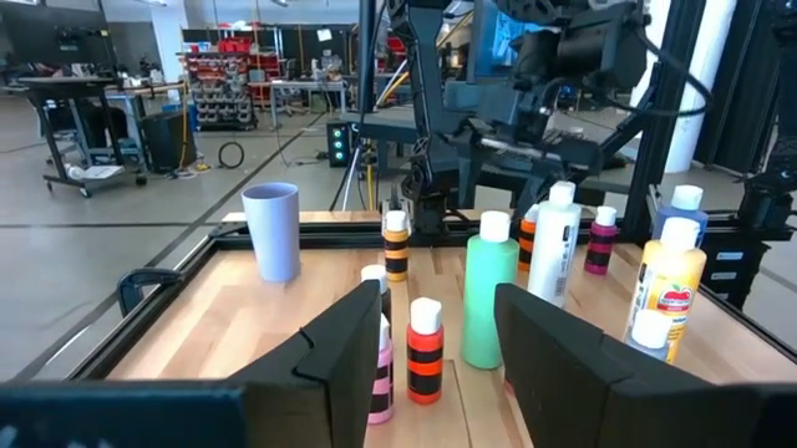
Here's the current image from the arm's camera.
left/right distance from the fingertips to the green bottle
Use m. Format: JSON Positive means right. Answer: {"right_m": 0.074}
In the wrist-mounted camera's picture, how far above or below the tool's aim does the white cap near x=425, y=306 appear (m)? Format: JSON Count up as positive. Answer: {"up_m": -0.129}
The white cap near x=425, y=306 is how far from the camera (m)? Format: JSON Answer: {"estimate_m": 0.352}
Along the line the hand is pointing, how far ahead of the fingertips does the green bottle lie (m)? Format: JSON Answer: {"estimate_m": 0.252}
